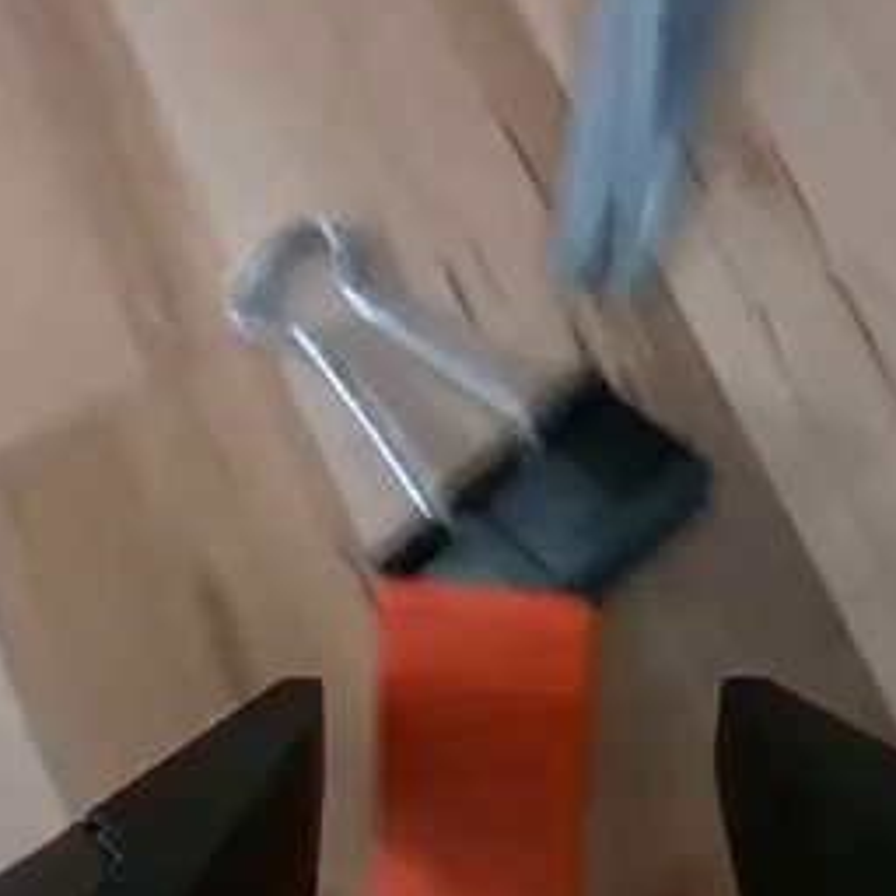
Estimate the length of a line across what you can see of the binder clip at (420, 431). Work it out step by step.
Physical size: about 5.5 cm
Edges: (233, 321), (640, 561)
Size in the image = sqrt((640 - 233)^2 + (561 - 321)^2) = 472 px
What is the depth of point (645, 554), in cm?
12.4
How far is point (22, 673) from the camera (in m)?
0.13
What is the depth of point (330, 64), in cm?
13.7
